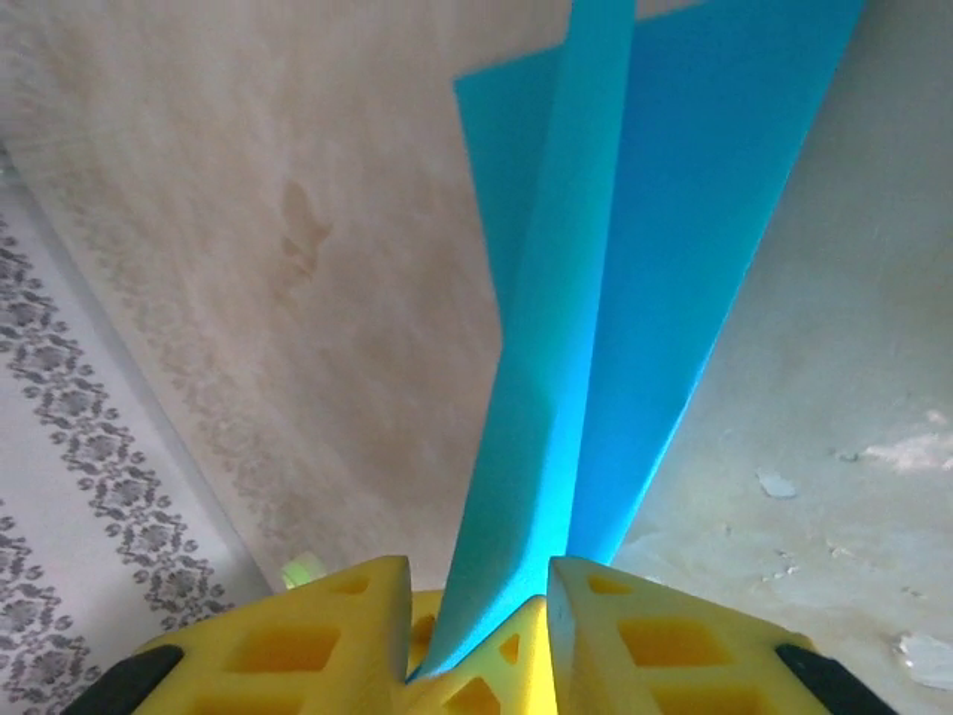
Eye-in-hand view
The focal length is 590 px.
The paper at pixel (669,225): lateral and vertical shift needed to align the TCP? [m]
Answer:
right: 0.03, up: 0.05
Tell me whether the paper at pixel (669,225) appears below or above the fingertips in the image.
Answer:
above
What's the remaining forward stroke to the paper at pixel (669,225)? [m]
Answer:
0.04
